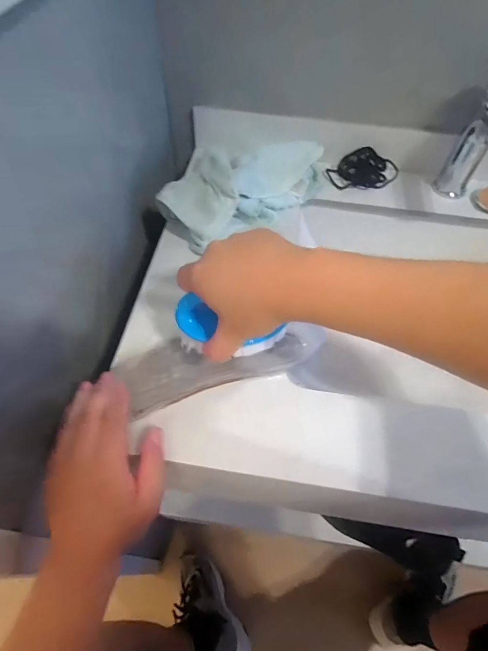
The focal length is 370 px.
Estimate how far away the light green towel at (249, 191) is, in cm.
50.4
